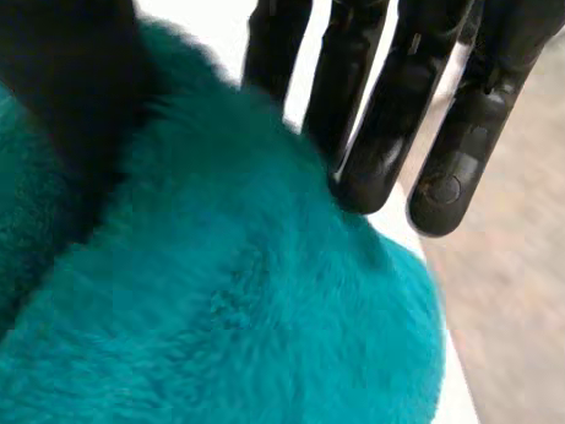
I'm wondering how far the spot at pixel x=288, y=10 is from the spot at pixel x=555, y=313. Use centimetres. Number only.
63.7
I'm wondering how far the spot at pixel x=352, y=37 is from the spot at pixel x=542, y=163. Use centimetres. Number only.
69.6
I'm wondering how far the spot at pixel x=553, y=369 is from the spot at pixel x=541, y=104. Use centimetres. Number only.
41.0
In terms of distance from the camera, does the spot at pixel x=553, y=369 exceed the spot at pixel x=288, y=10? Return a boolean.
True
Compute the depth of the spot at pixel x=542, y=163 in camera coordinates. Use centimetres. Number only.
72.6
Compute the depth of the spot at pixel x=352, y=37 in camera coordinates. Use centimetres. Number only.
13.8
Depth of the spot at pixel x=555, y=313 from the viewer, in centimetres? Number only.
63.1
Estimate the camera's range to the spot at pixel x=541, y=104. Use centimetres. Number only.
76.6
